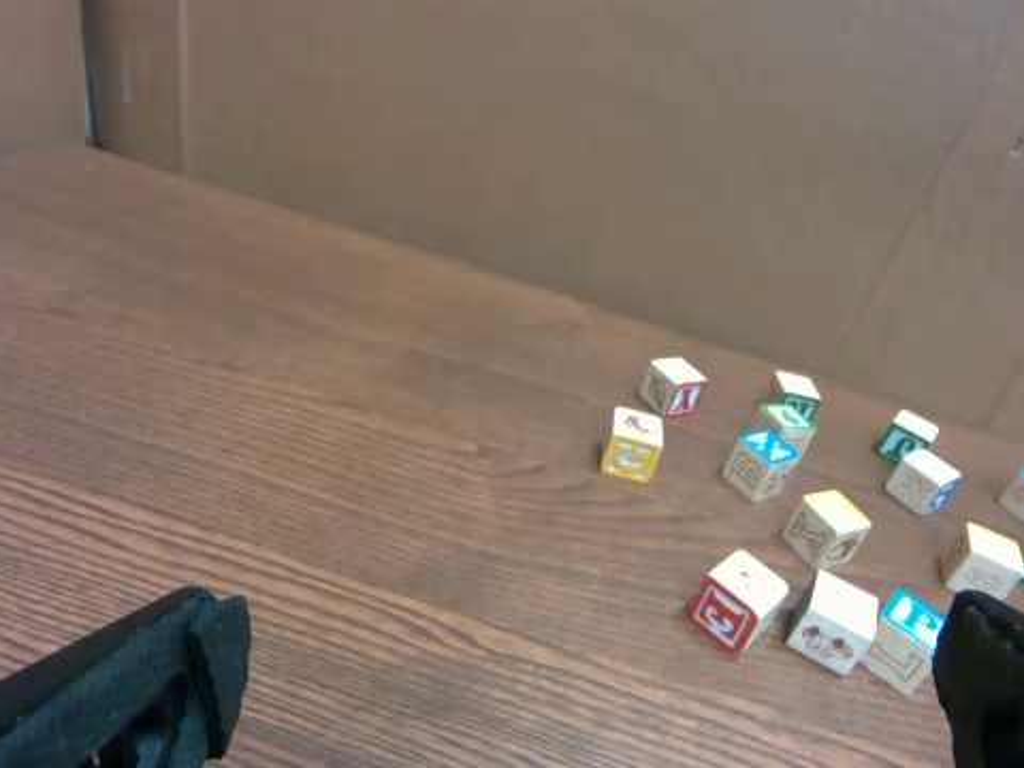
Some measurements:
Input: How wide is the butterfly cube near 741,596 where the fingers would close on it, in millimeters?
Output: 31 millimeters or so.
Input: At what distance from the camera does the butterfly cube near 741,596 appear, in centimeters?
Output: Around 30.8 centimeters.
